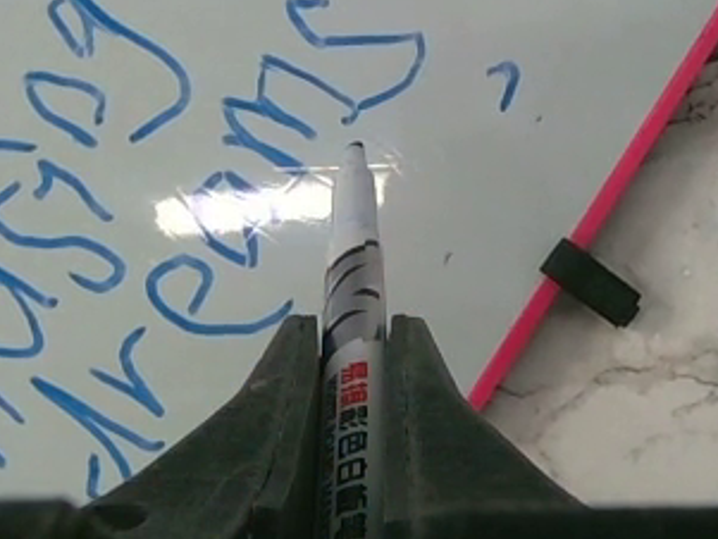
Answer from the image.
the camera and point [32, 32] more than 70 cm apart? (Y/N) N
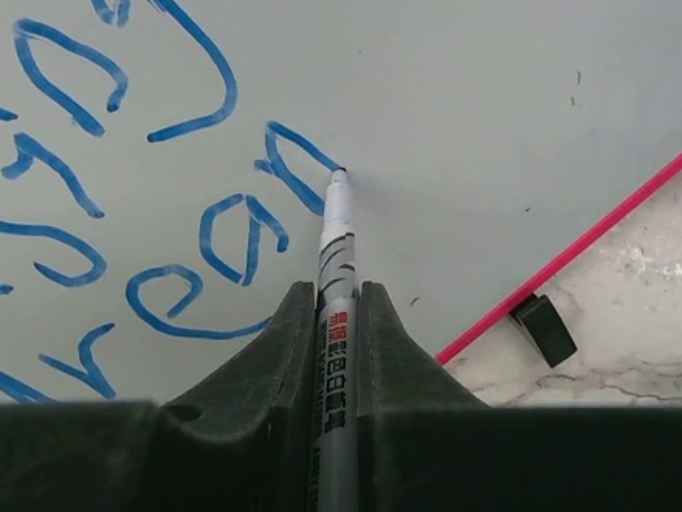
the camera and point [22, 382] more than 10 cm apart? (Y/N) Y
